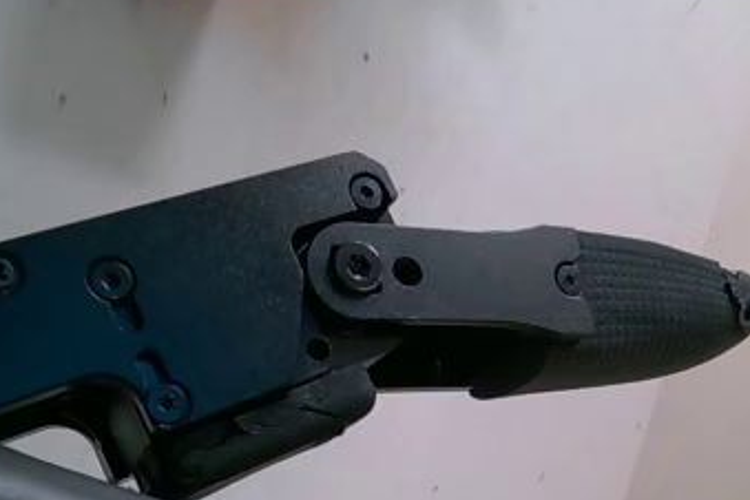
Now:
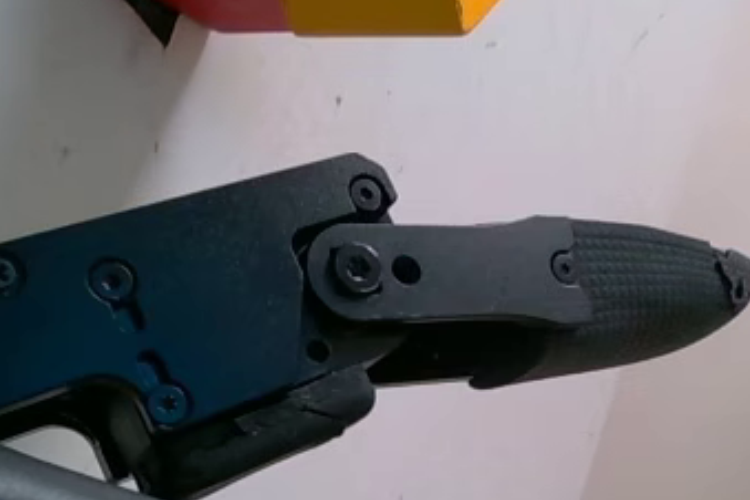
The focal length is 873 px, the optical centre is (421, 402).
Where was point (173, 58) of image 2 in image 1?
[182, 2]
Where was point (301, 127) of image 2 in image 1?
[325, 84]
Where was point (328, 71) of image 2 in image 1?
[354, 26]
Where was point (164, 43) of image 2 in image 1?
out of view
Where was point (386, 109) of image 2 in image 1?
[416, 70]
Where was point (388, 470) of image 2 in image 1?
[416, 454]
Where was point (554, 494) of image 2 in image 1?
[592, 484]
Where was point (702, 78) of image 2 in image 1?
out of view
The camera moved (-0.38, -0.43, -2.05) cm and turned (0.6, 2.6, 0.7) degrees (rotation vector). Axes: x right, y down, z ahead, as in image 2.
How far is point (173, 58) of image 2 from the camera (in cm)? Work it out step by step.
Match in image 1: (182, 2)
Lens distortion: small
Corrected for the turn = (182, 2) rotated by (-0.6, -2.6, -0.7) degrees = (135, 11)
Shift in y = 11 - 58 = -47 px
Pixels from centre = 11 - 402 = -391 px
Depth = (focal length × move down - pixels from centre × move ahead) / shift = (873 × (-0.43) - (-391) × (-2.05)) / (-47) = (-375.39 - 801.55) / (-47) = -1176.94 / (-47) = 25.0 cm
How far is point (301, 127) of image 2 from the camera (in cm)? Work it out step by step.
Match in image 1: (325, 84)
Lens distortion: small
Corrected for the turn = (325, 84) rotated by (-0.6, -2.6, -0.7) degrees = (281, 94)
Shift in y = 94 - 127 = -33 px
Pixels from centre = 94 - 402 = -308 px
Depth = (focal length × move down - pixels from centre × move ahead) / shift = (873 × (-0.43) - (-308) × (-2.05)) / (-33) = (-375.39 - 631.4) / (-33) = -1006.79 / (-33) = 30.5 cm
